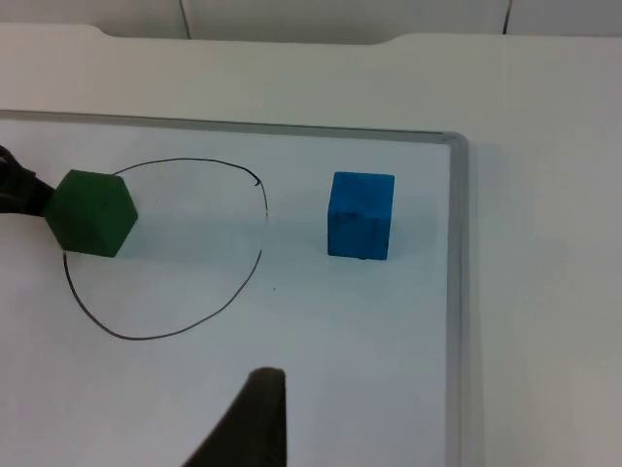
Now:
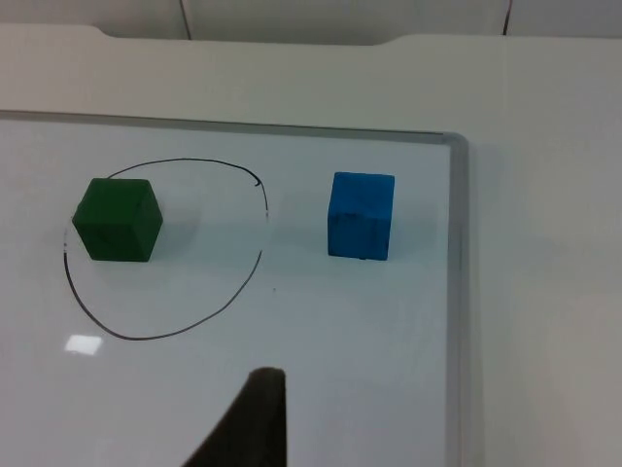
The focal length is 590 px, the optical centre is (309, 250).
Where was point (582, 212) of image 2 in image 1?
[582, 212]
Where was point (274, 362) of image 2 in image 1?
[274, 363]
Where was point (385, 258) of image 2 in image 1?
[385, 258]
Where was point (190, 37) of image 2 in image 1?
[189, 36]
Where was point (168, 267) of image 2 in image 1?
[167, 266]
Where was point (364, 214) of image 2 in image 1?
[364, 213]
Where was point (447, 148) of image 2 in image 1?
[447, 147]
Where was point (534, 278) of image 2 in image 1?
[534, 278]
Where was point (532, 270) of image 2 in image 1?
[532, 270]
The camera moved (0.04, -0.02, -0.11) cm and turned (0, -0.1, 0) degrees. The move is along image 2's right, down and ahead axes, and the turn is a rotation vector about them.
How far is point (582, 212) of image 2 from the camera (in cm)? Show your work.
In image 1: (582, 212)
Lens distortion: small
Without the rotation = (582, 212) rotated by (0, 0.1, 0) degrees = (583, 212)
Disparity in x = 583 - 582 = 1 px, too small to triangulate
Estimated depth ≈ 50.3 cm
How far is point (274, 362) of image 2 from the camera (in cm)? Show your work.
In image 1: (274, 363)
Lens distortion: small
Without the rotation = (274, 363) rotated by (0, 0.1, 0) degrees = (275, 363)
Disparity in x = 275 - 274 = 1 px, too small to triangulate
Estimated depth ≈ 42.2 cm
